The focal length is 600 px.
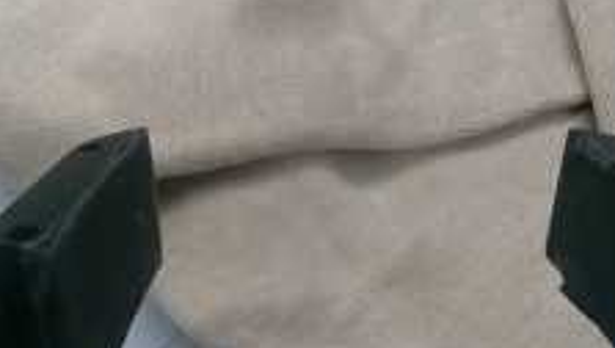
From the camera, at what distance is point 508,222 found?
0.521ft

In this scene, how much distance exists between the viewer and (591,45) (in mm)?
187

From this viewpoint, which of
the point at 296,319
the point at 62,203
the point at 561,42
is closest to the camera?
the point at 62,203

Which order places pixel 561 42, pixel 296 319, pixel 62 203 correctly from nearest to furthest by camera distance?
pixel 62 203
pixel 296 319
pixel 561 42

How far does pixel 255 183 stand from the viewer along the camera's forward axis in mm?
157

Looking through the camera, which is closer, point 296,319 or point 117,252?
point 117,252

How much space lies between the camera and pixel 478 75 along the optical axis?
0.604ft

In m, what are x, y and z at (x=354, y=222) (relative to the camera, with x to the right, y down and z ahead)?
(0.012, 0.013, 0.156)

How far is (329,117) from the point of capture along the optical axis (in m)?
0.168

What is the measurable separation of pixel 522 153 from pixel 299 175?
65 mm

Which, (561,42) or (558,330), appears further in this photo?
(561,42)

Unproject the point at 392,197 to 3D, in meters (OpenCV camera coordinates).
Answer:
(0.023, 0.007, 0.162)

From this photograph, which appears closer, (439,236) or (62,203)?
(62,203)

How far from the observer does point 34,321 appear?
75 millimetres

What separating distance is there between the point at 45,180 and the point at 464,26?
0.478 ft

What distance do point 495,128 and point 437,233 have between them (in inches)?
1.56

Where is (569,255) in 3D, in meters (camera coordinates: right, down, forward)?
(0.046, 0.014, 0.104)

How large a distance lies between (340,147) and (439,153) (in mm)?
29

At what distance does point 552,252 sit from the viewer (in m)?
0.111

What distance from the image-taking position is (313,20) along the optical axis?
189mm

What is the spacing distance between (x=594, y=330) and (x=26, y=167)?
0.485ft

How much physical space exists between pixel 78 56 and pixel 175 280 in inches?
3.11

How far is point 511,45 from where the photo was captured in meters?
0.190
